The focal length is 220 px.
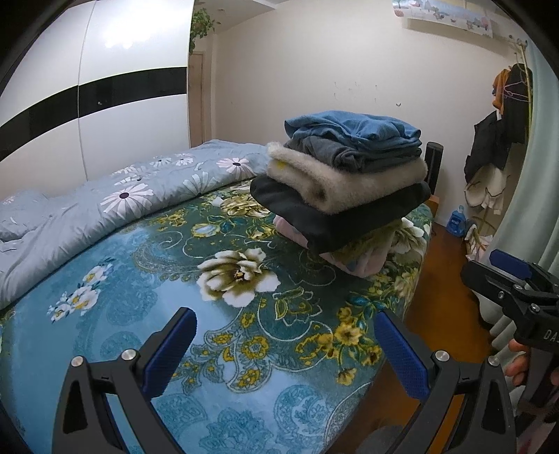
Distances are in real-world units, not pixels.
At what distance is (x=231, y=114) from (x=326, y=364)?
3.441 meters

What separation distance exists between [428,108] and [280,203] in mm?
1881

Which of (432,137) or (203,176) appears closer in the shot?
(203,176)

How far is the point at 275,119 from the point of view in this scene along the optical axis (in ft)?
7.676

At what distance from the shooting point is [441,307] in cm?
88.8

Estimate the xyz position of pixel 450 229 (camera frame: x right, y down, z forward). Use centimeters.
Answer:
(150.6, -14.4, 149.3)

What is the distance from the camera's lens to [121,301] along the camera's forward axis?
0.321 meters

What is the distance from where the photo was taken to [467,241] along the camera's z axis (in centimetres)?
121.4

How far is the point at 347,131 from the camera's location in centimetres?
31.3

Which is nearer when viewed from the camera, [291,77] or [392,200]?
[392,200]

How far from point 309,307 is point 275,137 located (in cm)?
259.9

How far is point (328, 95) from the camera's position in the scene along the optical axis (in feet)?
5.821

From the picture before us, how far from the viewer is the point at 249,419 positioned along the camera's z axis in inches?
7.49

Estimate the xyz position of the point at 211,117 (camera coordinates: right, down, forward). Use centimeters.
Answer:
(-122.4, -218.9, 303.1)

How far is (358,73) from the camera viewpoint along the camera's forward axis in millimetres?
1452

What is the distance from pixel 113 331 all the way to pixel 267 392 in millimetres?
281

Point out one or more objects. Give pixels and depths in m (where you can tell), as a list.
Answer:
- bed (147, 279): 0.374 m
- curtain (531, 182)
- grey daisy quilt (105, 199): 0.554 m

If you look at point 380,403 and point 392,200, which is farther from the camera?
point 380,403
